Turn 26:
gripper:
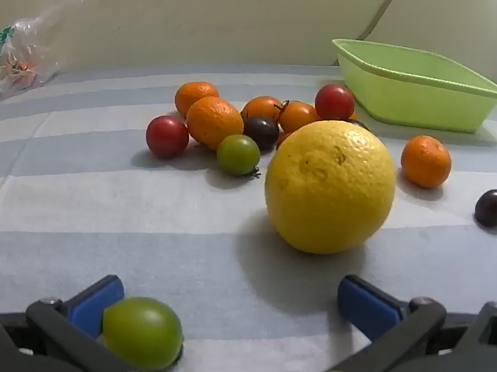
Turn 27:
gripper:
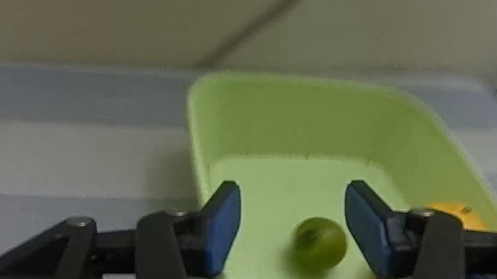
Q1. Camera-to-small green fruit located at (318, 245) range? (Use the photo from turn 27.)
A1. The distance between the lens and the small green fruit located at (318, 245) is 22.5 cm.

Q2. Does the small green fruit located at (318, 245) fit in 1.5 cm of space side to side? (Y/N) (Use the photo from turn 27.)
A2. N

